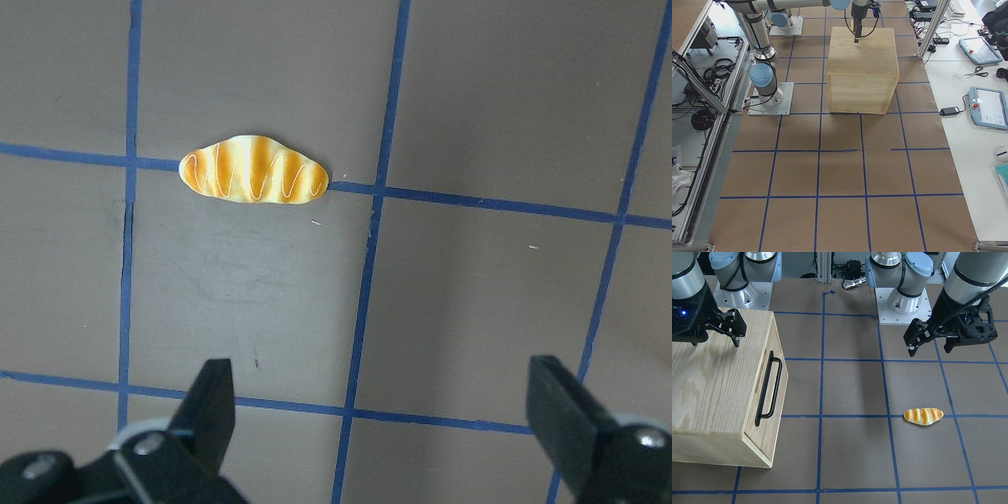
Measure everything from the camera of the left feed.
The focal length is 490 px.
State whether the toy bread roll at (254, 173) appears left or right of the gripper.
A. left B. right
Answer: A
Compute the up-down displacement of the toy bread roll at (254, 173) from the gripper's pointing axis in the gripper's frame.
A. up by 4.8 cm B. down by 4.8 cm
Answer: A
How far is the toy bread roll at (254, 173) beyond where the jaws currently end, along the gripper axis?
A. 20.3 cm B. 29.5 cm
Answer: B
